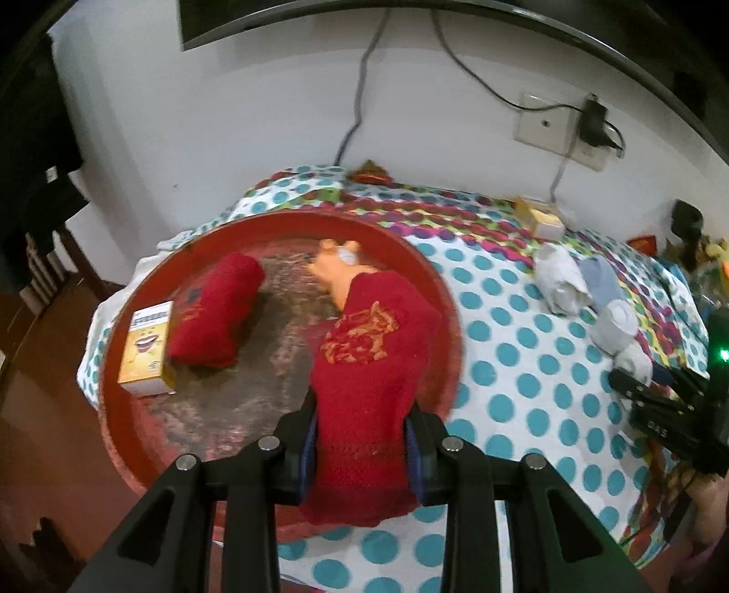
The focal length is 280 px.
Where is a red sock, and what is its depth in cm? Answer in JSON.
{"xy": [370, 363], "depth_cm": 9.6}
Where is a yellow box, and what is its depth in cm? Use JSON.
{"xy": [145, 373], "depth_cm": 17.6}
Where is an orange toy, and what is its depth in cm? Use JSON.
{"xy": [335, 266], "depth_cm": 23.2}
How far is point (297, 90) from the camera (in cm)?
33.8
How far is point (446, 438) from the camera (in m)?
0.077
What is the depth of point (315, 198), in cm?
36.3
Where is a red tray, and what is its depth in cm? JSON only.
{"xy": [208, 418], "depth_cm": 18.5}
